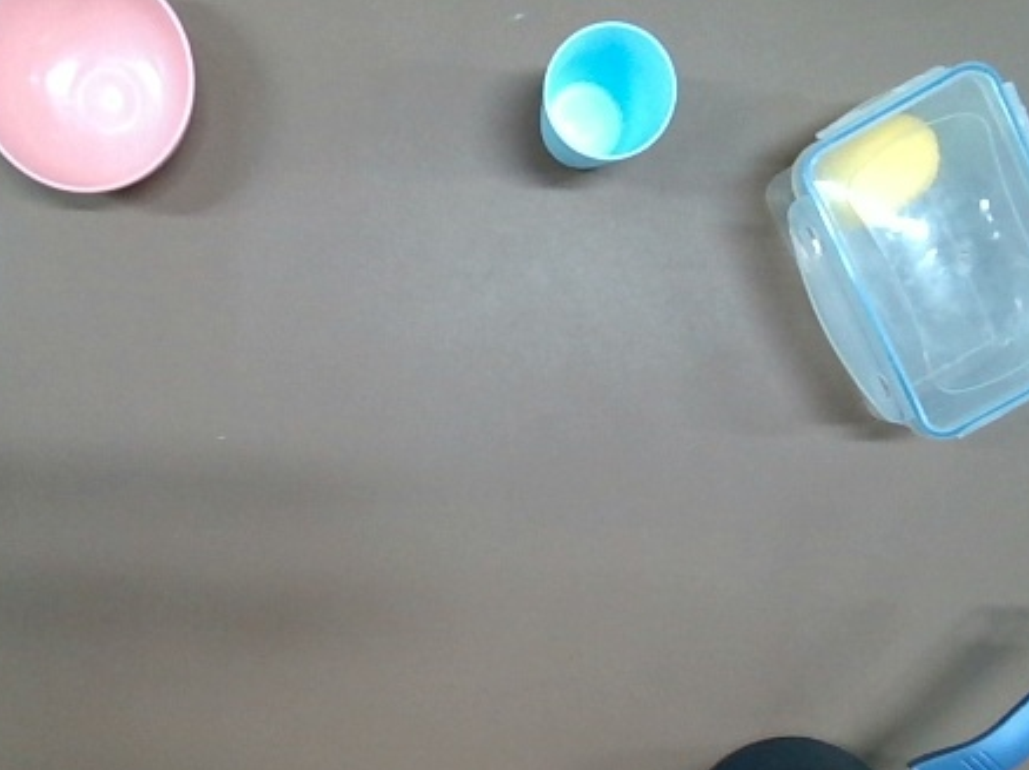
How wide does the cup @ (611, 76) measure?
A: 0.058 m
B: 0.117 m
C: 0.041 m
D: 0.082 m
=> D
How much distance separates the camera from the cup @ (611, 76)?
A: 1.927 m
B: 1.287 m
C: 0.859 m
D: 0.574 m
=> D
